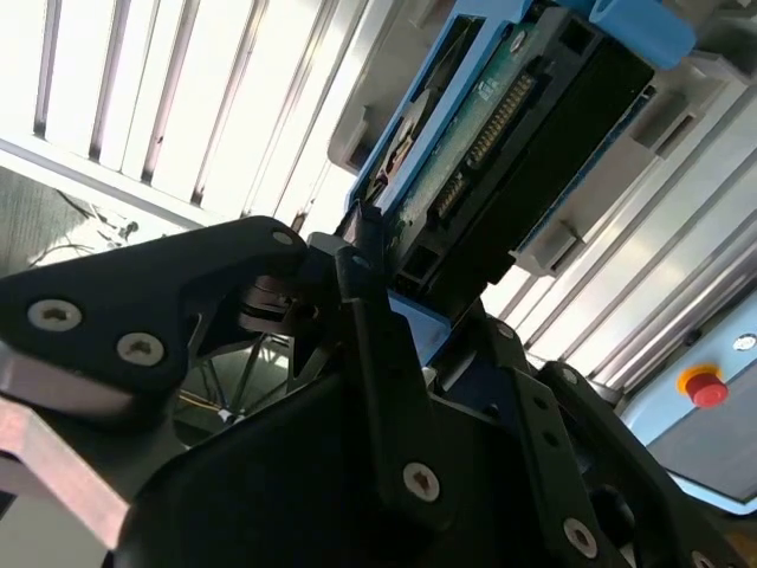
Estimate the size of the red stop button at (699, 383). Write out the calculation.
True size ≈ 3.7 cm
Endpoints: (693, 366), (709, 408)
Size in the image = sqrt((709 - 693)^2 + (408 - 366)^2) = 45 px
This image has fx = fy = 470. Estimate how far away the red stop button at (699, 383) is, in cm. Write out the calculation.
Depth = focal length * true size / size in the image = 470 * 3.7 / 45 = 38.6 cm
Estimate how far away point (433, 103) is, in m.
0.167
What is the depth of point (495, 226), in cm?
11.8
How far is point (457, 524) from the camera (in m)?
0.069
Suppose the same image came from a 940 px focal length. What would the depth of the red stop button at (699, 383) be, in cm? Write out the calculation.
Depth = focal length * true size / size in the image = 940 * 3.7 / 45 = 77.3 cm
